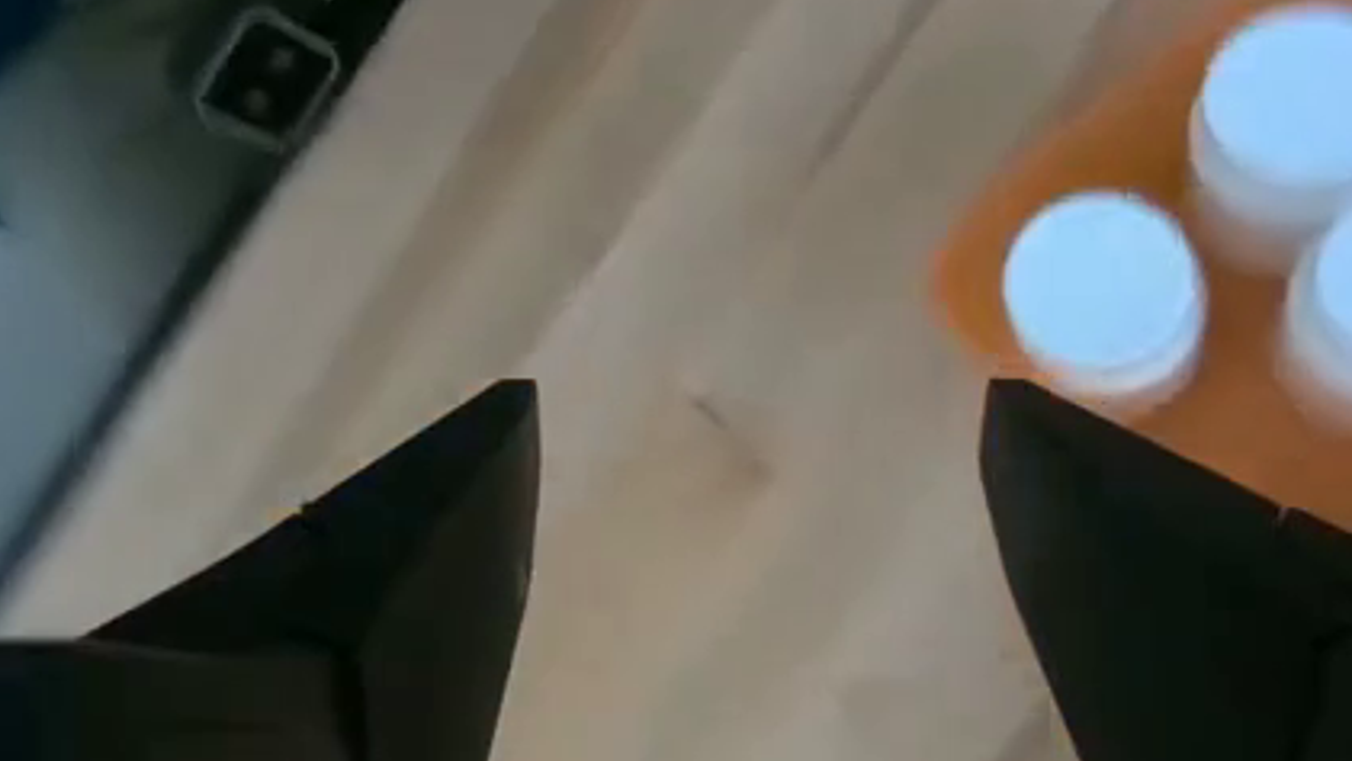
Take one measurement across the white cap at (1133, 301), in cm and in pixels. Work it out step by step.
Real size ≈ 3.6 cm
Edges: (1006, 301), (1202, 301)
Size in the image = 1202 − 1006 = 196 px
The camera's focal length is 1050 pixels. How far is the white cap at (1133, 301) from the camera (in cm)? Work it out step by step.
Depth = focal length × real size / size in the image = 1050 × 3.6 / 196 = 19.3 cm
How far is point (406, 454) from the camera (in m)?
0.085
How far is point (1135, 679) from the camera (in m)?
0.079
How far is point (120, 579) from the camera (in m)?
0.388
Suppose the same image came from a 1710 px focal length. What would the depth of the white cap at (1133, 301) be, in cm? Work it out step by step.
Depth = focal length × real size / size in the image = 1710 × 3.6 / 196 = 31.4 cm
